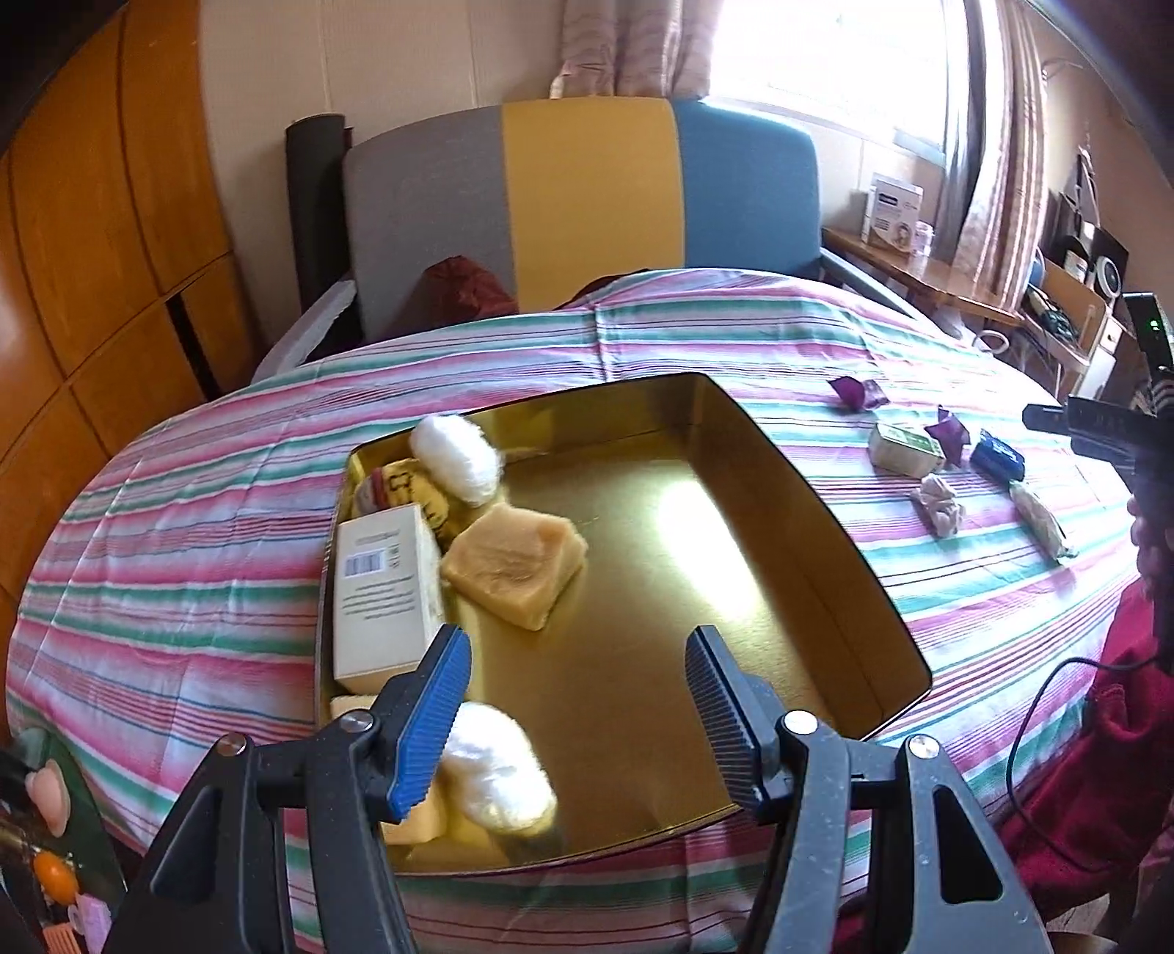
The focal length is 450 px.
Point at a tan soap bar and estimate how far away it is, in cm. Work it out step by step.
Location: (513, 561)
Opposite edges: (482, 608), (545, 514)
Size in the image = sqrt((545 - 482)^2 + (608 - 514)^2) = 113 px
Actual size: about 6.1 cm
Distance from the camera = focal length * actual size / size in the image = 450 * 6.1 / 113 = 24.3 cm
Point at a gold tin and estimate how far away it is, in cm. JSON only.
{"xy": [807, 529], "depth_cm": 24.3}
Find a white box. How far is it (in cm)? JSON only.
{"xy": [382, 587], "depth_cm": 20.7}
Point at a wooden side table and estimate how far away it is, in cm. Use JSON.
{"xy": [910, 275], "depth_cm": 75.2}
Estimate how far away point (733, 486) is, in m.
0.311
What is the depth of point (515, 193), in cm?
77.1
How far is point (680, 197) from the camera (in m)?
0.787
